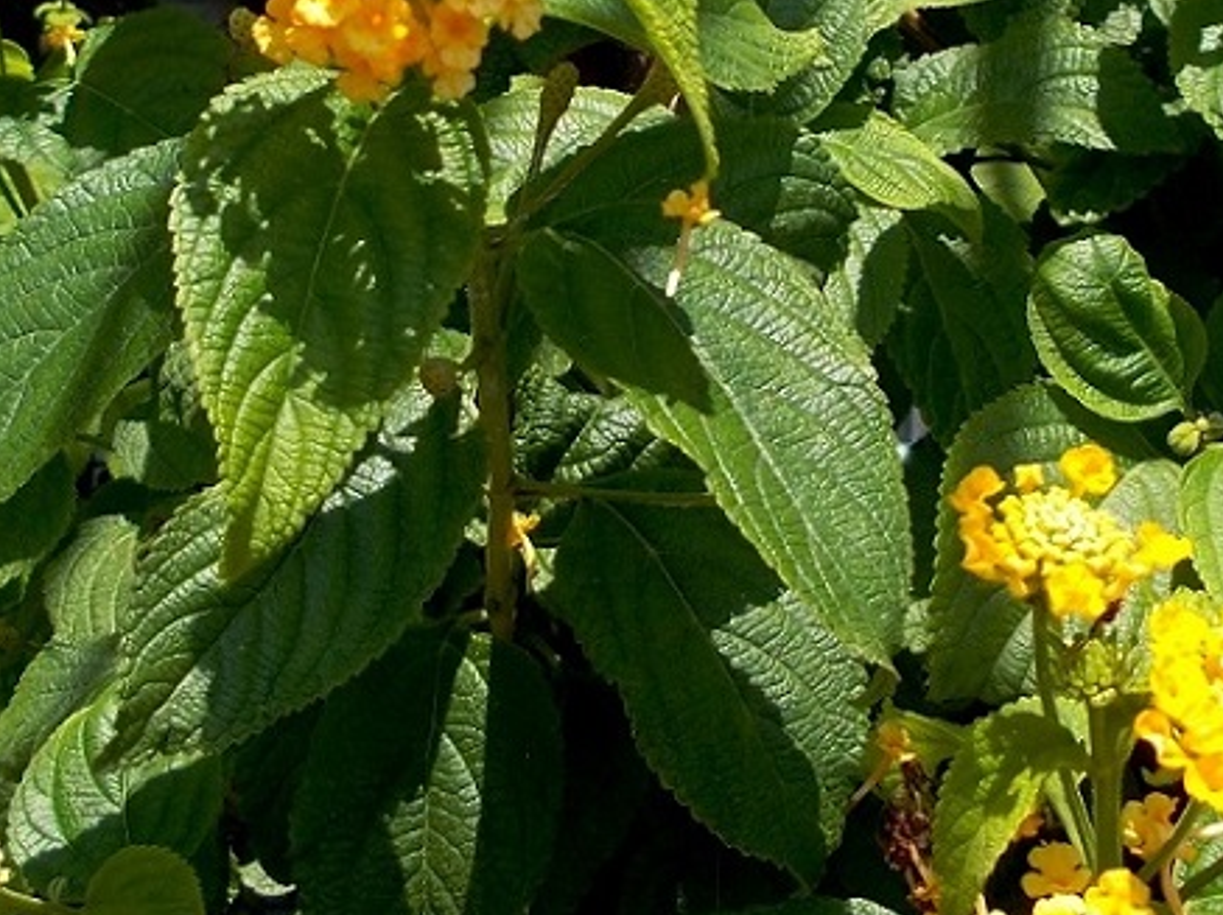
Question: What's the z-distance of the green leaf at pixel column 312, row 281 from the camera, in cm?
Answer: 32.9 cm

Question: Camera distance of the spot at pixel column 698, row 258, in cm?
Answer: 35.9 cm

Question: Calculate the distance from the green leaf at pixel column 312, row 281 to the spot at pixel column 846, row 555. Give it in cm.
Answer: 6.5 cm

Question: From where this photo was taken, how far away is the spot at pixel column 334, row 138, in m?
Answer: 0.339 m

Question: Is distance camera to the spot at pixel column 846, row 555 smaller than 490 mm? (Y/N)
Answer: Y

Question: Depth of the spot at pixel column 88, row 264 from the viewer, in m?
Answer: 0.358 m

